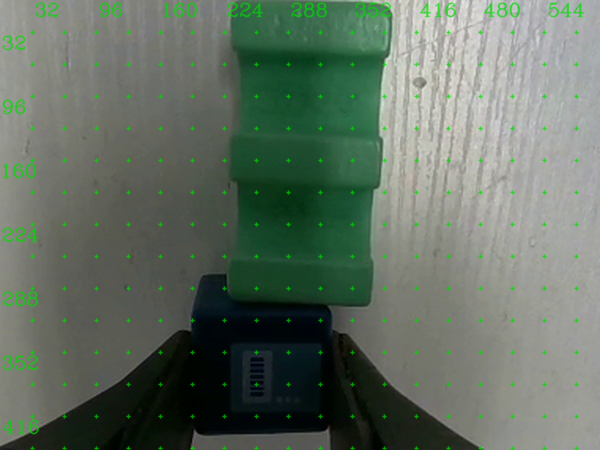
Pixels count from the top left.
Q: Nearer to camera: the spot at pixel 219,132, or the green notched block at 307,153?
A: green notched block at 307,153
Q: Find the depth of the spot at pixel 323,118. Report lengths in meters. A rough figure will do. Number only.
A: 0.12
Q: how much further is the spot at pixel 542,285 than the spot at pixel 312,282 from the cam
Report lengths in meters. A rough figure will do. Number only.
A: 0.03
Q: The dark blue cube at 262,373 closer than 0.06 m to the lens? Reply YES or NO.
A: NO
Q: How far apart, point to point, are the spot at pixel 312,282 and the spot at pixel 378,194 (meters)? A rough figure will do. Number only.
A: 0.04
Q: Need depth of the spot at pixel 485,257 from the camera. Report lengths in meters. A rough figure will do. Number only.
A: 0.15
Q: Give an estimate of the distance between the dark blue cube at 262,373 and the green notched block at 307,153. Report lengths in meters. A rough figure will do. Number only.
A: 0.05
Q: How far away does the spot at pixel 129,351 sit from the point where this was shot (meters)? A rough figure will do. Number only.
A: 0.16
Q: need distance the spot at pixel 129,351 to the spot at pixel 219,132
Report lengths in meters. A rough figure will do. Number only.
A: 0.06
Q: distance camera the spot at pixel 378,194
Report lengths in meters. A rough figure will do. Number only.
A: 0.15
